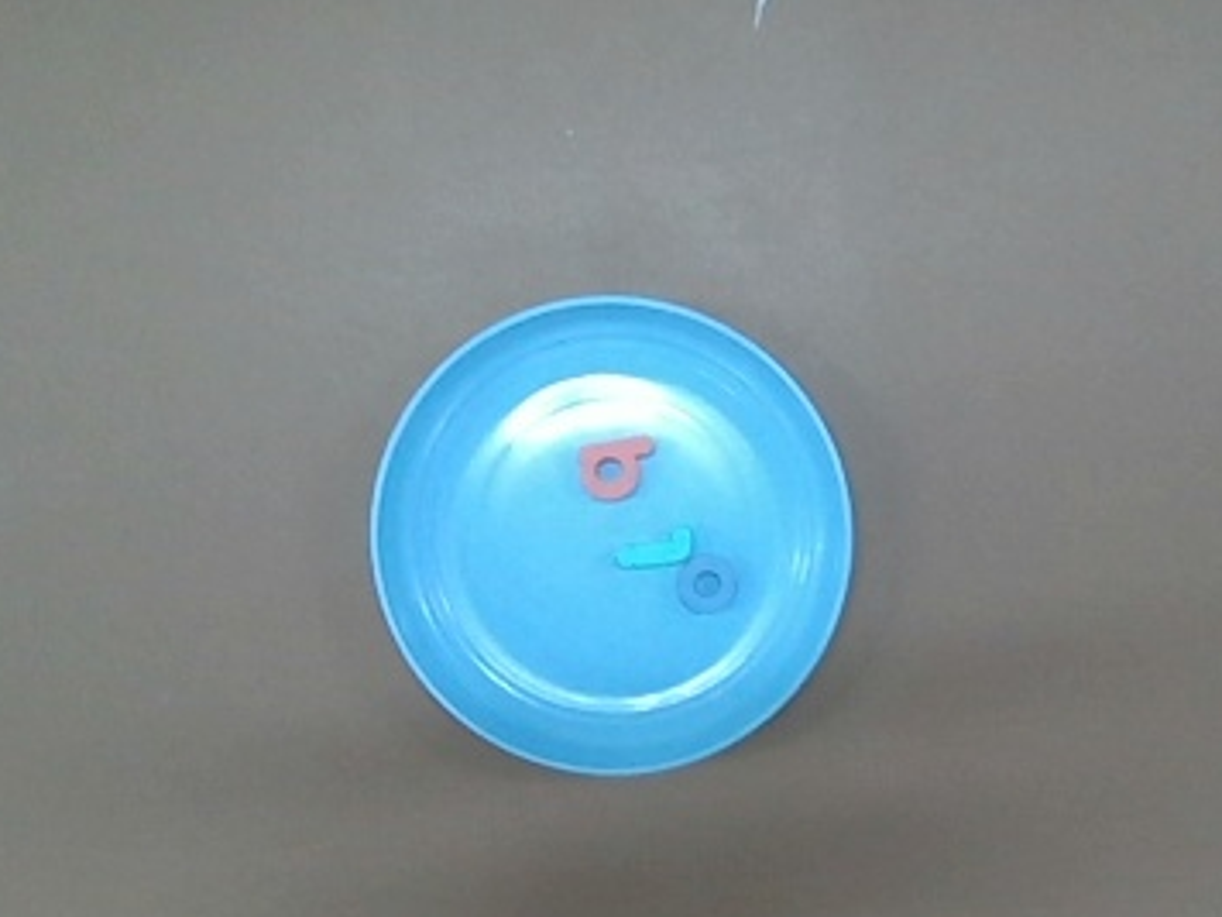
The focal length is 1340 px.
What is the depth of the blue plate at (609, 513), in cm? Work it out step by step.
Real size ≈ 19.7 cm
Opposite edges: (442, 367), (782, 707)
Size in pixels = √((782 − 442)² + (707 − 367)²) = 481 px
Depth = focal length × real size / size in pixels = 1340 × 19.7 / 481 = 54.9 cm
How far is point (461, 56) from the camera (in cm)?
54.2
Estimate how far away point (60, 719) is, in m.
0.574
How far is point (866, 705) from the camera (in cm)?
58.4
